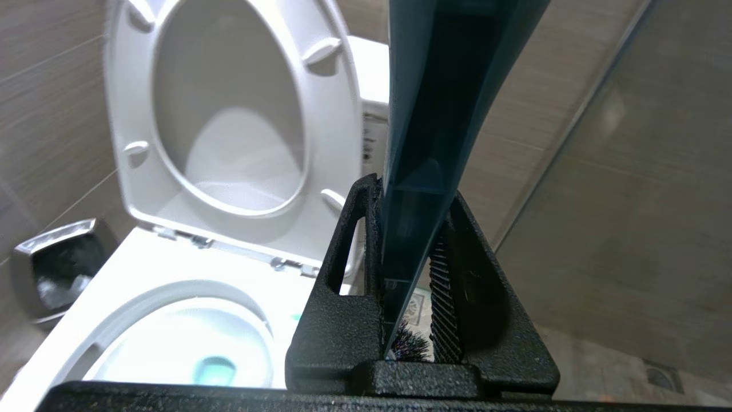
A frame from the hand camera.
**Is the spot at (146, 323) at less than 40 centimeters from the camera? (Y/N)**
N.

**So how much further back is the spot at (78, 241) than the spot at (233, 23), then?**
40 centimeters.

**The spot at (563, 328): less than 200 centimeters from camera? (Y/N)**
Y.

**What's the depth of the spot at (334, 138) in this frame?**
46 centimeters.

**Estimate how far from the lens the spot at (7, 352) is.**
82 centimeters.

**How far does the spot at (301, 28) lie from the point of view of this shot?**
39 centimeters.

